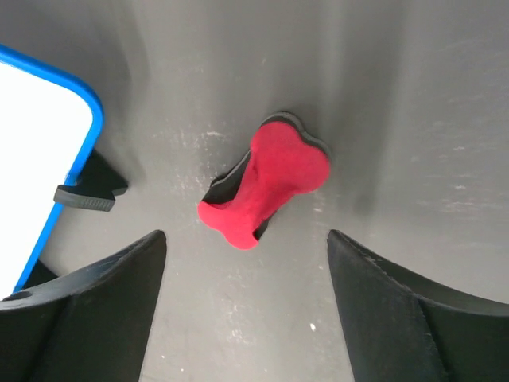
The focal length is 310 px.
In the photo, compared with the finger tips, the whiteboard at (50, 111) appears higher.
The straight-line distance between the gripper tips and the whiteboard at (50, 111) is 11.1 cm.
